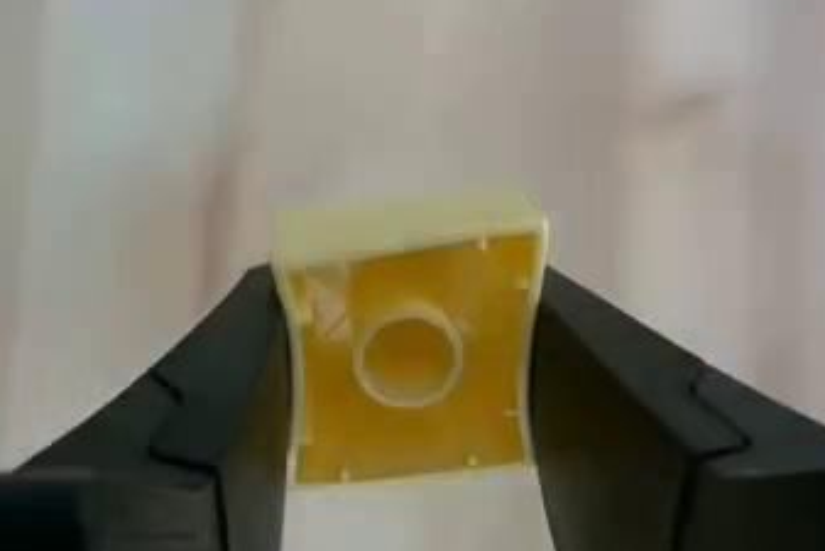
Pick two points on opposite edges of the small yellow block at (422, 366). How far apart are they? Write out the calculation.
True size ≈ 3.3 cm
Endpoints: (405, 202), (433, 472)
Size in the image = √((433 − 405)² + (472 − 202)²) = 271 px
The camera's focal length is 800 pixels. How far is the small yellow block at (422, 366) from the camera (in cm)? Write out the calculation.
Depth = focal length × true size / size in the image = 800 × 3.3 / 271 = 9.7 cm
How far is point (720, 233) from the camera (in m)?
0.183
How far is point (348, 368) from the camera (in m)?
0.092
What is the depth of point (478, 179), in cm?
17.7
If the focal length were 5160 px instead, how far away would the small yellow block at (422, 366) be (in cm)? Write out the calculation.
Depth = focal length × true size / size in the image = 5160 × 3.3 / 271 = 62.8 cm
